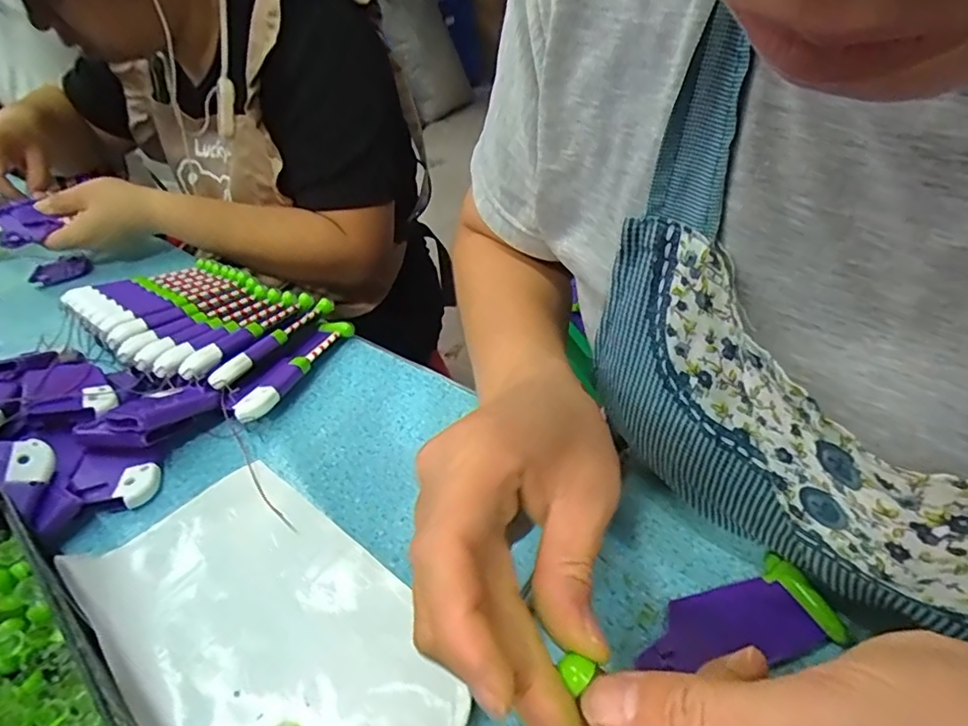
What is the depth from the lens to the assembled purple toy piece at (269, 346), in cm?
42.2
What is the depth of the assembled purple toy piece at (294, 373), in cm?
42.1
